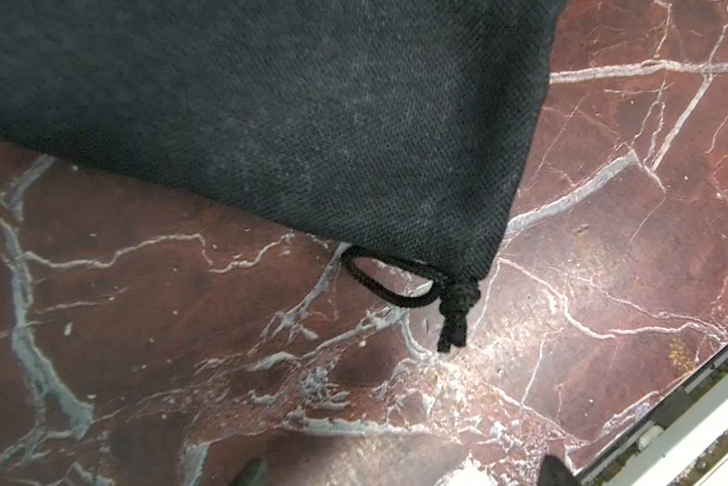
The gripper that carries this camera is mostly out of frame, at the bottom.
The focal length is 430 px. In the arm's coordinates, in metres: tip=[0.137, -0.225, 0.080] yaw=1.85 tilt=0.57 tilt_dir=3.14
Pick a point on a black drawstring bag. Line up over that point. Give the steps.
Black drawstring bag: at (265, 29)
Where the gripper would land: (370, 384)
Error right in the image ≈ -0.034 m
Error up in the image ≈ 0.100 m
Image right, in the arm's axes = (cos(yaw), sin(yaw)) = (cos(1.85), sin(1.85)) = (-0.276, 0.961)
Image up, in the arm's axes = (-sin(yaw), cos(yaw)) = (-0.961, -0.276)
Move = error right × image right + error up × image up = -0.034 × (-0.276, 0.961) + 0.100 × (-0.961, -0.276) = (-0.087, -0.060) m
Goal = tip + move = (0.137, -0.225) + (-0.087, -0.060) = (0.050, -0.285) m
Distance to move = √((-0.087)² + (-0.060)²) = 0.106 m
Lined up to begin with (within 0.02 m)? 0.106 ≥ 0.02, so no
